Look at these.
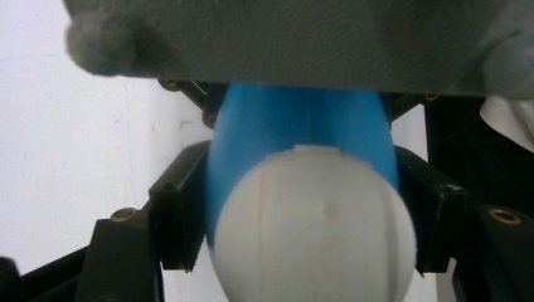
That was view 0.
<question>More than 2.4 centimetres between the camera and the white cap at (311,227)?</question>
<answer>yes</answer>
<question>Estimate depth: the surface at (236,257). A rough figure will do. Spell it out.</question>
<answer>six centimetres</answer>
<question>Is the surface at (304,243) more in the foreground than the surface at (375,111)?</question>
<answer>yes</answer>
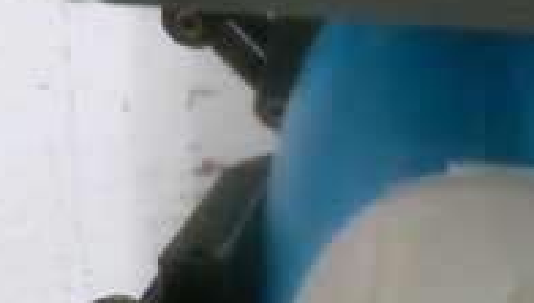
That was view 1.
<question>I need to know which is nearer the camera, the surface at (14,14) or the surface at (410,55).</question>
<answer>the surface at (410,55)</answer>
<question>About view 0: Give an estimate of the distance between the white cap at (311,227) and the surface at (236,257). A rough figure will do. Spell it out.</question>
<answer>two centimetres</answer>
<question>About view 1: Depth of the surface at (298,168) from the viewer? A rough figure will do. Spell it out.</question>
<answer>eight centimetres</answer>
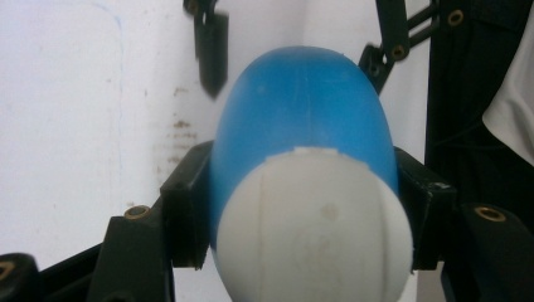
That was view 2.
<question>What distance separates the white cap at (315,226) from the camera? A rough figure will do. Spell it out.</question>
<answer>six centimetres</answer>
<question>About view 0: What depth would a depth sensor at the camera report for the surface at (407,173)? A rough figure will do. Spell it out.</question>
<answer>nine centimetres</answer>
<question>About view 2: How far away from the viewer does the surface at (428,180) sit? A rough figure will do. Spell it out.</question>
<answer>eight centimetres</answer>
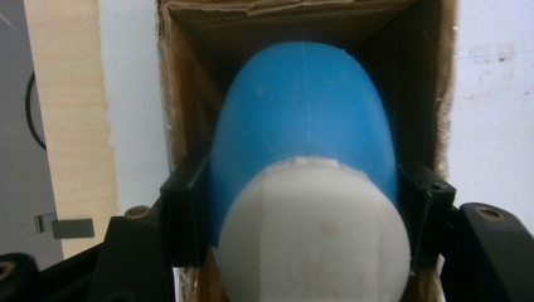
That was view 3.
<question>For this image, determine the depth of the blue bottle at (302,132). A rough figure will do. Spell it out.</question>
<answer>seven centimetres</answer>
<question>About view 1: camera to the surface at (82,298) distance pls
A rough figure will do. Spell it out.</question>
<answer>twenty-nine centimetres</answer>
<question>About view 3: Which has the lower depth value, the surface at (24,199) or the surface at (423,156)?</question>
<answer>the surface at (423,156)</answer>
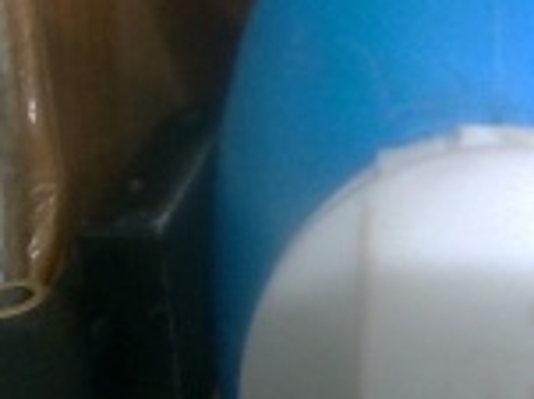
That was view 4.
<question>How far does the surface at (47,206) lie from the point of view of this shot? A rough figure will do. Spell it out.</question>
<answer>seven centimetres</answer>
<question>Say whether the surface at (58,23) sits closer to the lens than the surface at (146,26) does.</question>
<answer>yes</answer>
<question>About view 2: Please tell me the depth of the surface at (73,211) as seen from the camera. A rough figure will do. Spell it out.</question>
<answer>twenty-seven centimetres</answer>
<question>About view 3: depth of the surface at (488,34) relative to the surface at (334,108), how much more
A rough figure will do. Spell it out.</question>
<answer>seventeen centimetres</answer>
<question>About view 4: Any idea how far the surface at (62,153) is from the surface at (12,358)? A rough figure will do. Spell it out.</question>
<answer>two centimetres</answer>
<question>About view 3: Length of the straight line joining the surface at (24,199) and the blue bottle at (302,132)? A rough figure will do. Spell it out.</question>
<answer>one hundred twenty-six centimetres</answer>
